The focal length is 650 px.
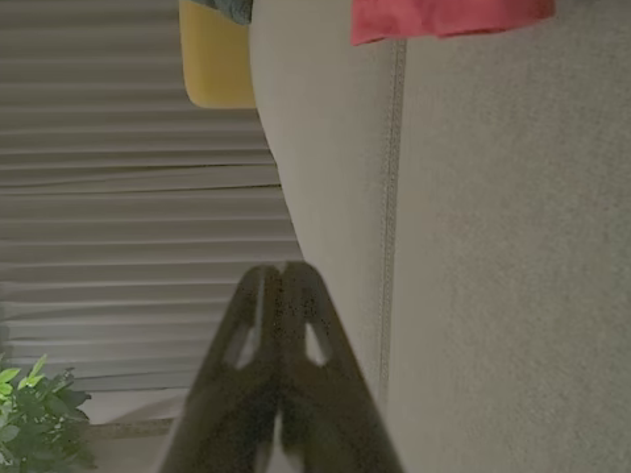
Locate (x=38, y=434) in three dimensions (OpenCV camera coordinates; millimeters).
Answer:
(-1519, 1087, 3472)

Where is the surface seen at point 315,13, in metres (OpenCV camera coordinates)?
(-0.001, -0.323, 0.940)

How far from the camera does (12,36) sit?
3609 mm

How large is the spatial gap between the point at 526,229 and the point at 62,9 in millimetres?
3905

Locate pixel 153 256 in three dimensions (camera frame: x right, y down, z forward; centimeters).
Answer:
(-105.9, 12.9, 418.2)

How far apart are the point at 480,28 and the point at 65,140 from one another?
4.04 meters

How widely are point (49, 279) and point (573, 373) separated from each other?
4.34 meters

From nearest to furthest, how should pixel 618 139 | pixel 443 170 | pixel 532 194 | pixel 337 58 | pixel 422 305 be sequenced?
1. pixel 618 139
2. pixel 532 194
3. pixel 443 170
4. pixel 422 305
5. pixel 337 58

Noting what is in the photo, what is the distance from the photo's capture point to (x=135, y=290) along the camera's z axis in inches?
167.16

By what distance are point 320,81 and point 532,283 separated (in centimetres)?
67.3

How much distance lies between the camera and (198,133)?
3949 mm

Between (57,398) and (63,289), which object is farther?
(63,289)

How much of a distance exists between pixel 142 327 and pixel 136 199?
908mm

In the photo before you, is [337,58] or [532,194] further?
[337,58]

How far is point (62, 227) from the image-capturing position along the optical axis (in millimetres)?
4037

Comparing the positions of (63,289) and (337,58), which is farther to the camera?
(63,289)

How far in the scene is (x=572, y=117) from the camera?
0.20 m

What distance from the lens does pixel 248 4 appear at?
240.0 centimetres

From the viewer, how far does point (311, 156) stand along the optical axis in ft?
3.07

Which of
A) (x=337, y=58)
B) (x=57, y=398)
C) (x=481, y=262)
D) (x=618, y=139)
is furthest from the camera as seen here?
(x=57, y=398)

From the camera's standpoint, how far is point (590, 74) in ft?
0.64

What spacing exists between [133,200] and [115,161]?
27.4 cm

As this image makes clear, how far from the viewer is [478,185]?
0.894 ft
